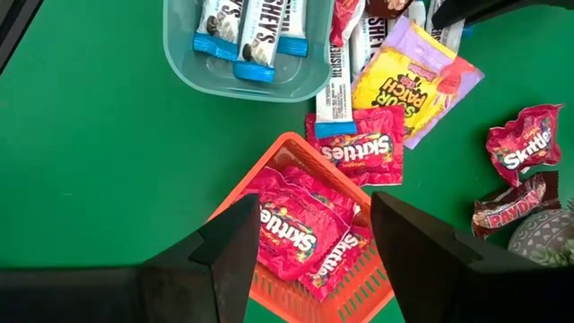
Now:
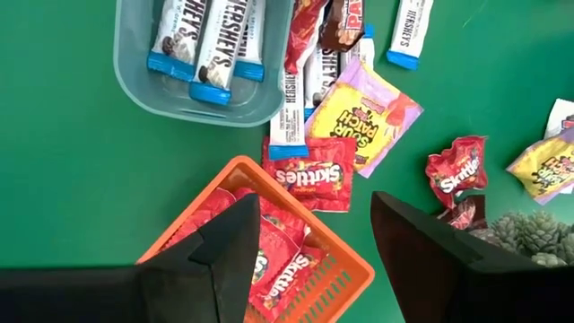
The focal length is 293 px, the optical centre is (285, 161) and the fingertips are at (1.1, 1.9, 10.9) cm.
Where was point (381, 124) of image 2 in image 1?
[431, 92]
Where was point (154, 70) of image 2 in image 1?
[200, 51]
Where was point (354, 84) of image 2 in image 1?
[401, 48]
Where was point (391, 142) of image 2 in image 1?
[442, 111]
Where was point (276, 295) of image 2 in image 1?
[325, 274]
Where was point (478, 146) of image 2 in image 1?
[550, 116]
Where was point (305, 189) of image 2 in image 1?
[353, 164]
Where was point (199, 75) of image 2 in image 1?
[243, 54]
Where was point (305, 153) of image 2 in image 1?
[353, 130]
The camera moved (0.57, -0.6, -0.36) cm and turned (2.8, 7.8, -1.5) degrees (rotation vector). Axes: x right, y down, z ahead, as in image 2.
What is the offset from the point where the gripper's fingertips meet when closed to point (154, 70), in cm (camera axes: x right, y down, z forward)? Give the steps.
Same point in image 1: (200, 51)
Lens distortion: small, but the parallax is too slight for a reliable depth
Depth: about 21.2 cm
Right of the camera = (x - centre x) * depth / focal length = (154 - 285) * 21.2 / 293 = -9.5 cm
Down from the camera = (y - centre y) * depth / focal length = (70 - 161) * 21.2 / 293 = -6.6 cm
Offset = (right, down, depth) - fingertips = (-9.5, -6.6, 21.2) - (1.1, 1.9, 10.9) = (-10.6, -8.5, 10.3) cm
If I closed now, would that point be between the fingertips? no
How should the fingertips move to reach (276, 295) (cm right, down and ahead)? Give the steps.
Same point in image 1: (325, 274)
Lens distortion: small
Without the rotation = (325, 274) rotated by (-2.8, -7.8, 1.5) degrees = (282, 290)
Disparity in x = 282 - 276 = 6 px, too small to triangulate
Depth: about 26.2 cm
Right of the camera = (x - centre x) * depth / focal length = (276 - 285) * 26.2 / 293 = -0.8 cm
Down from the camera = (y - centre y) * depth / focal length = (295 - 161) * 26.2 / 293 = 12.0 cm
Offset = (right, down, depth) - fingertips = (-0.8, 12.0, 26.2) - (1.1, 1.9, 10.9) = (-1.9, 10.1, 15.3) cm
If I closed now, would that point be between the fingertips? no
